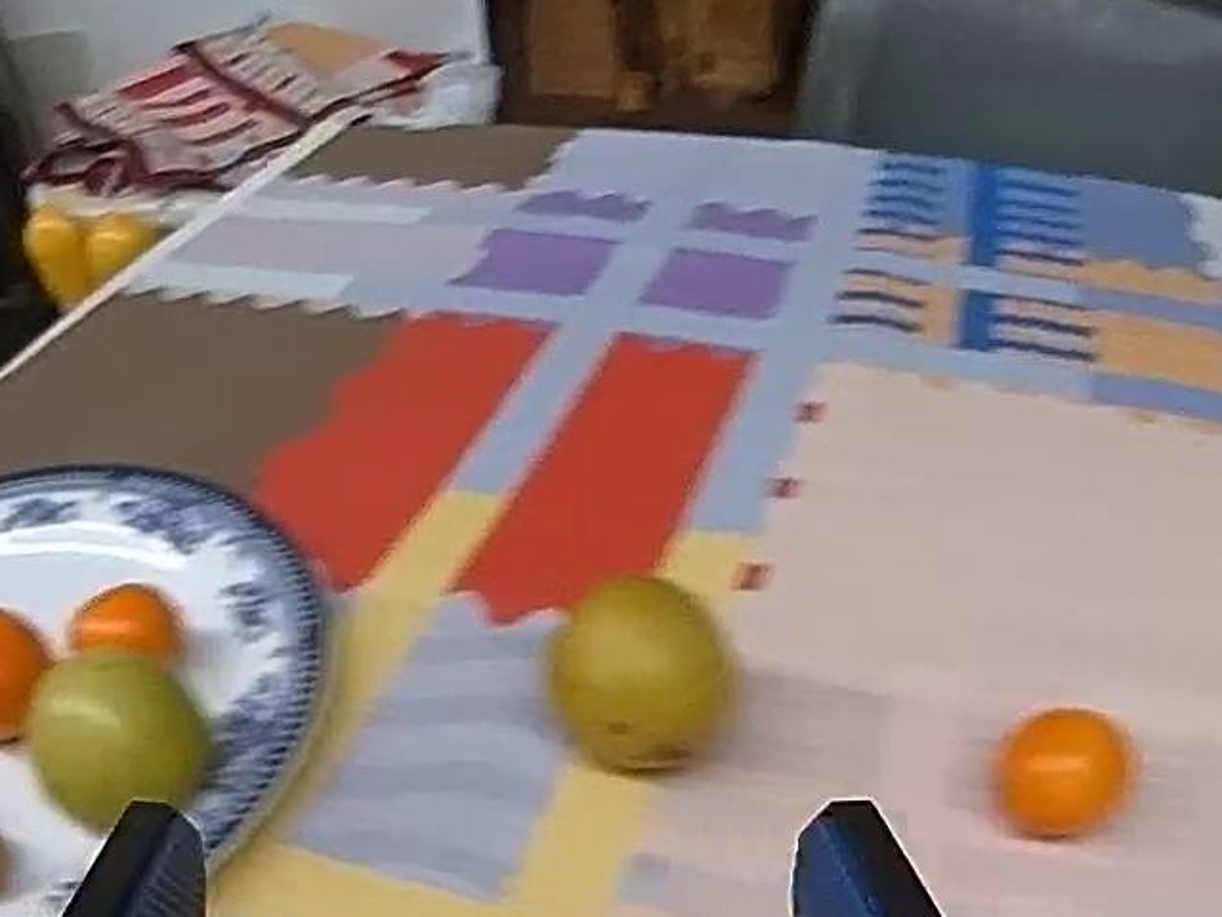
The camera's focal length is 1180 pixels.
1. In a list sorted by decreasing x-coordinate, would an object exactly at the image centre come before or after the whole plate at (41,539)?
Before
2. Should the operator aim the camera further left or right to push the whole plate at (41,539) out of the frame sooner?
Right
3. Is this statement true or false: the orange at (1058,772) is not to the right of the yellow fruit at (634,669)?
False
